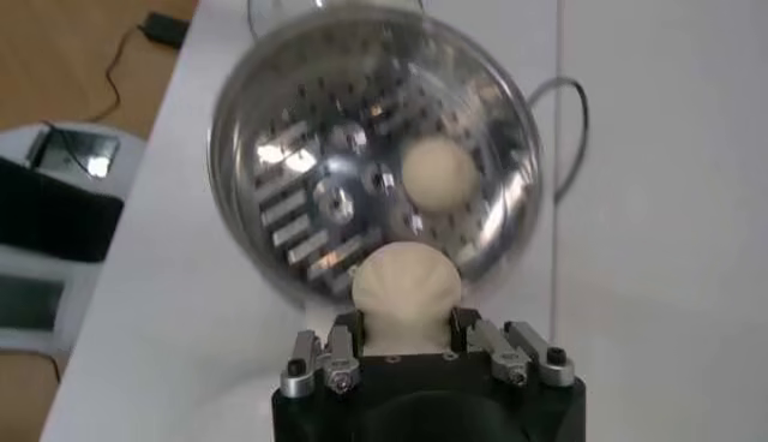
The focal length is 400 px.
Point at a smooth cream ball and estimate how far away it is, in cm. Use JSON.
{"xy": [438, 165], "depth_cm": 37.4}
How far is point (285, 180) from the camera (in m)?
0.398
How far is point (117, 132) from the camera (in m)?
1.043
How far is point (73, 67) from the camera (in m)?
1.302
